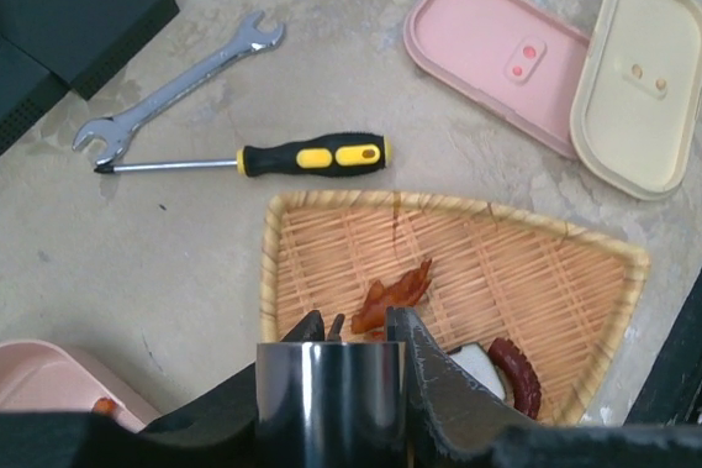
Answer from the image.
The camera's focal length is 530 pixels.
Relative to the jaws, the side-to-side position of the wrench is 0.186 meters left.
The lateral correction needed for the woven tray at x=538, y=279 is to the right.
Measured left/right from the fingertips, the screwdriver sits 0.026 meters left.
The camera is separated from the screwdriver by 0.348 meters.
